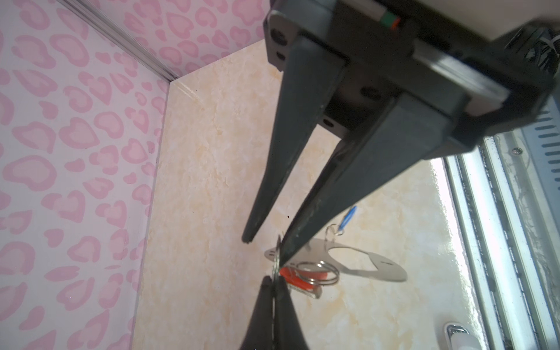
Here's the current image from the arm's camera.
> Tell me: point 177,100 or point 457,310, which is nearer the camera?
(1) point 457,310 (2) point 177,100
1
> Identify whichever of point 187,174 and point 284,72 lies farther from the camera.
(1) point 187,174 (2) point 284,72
1
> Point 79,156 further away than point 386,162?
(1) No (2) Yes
2
